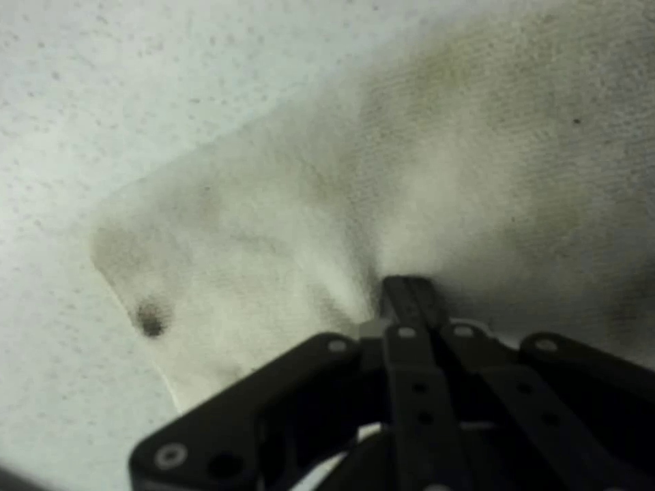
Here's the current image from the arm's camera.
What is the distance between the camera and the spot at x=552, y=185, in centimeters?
Close to 15.1 cm.
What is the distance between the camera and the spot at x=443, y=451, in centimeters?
Close to 8.0 cm.
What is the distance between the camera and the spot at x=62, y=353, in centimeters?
Close to 22.6 cm.
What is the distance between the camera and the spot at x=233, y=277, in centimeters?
Close to 18.2 cm.
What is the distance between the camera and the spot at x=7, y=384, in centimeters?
Close to 24.4 cm.
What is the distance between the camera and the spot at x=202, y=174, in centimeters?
Close to 17.0 cm.
